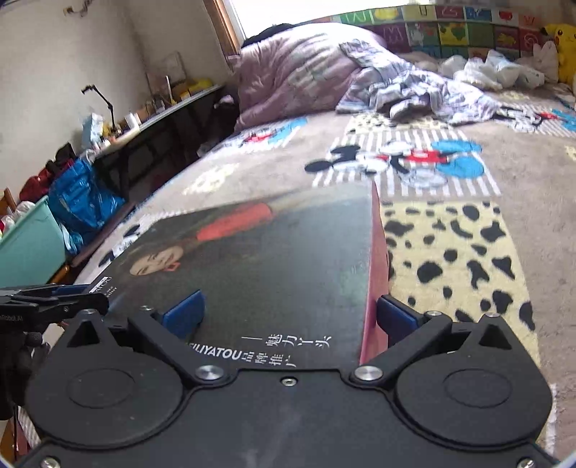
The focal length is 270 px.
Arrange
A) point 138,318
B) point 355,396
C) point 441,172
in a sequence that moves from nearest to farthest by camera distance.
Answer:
point 355,396 → point 138,318 → point 441,172

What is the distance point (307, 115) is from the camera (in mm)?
930

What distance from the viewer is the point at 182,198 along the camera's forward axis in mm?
677

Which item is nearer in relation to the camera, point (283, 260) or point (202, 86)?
point (283, 260)

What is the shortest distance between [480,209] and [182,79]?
198.0cm

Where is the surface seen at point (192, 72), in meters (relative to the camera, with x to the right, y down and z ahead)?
(-0.683, -1.147, 1.576)

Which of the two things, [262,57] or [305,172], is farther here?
[262,57]

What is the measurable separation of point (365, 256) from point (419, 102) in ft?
2.34

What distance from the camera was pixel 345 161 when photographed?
543mm

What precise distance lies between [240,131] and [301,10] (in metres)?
0.90

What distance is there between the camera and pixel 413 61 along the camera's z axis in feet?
3.33

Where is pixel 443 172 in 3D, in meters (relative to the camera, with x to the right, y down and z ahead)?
(0.273, -0.107, 0.408)

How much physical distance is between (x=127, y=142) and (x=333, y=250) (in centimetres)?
124.2

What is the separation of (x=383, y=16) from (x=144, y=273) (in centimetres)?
151.4

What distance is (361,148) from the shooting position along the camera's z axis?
0.57 meters

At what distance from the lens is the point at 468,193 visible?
0.35 metres

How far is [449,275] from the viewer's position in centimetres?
26.0

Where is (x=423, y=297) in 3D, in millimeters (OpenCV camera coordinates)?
(143, 68, 253)

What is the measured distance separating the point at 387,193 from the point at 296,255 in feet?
1.02

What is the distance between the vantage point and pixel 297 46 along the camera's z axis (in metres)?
0.92

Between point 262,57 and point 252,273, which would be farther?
point 262,57

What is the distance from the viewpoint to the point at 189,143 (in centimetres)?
193.5

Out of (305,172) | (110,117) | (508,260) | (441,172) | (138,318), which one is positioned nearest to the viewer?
(138,318)
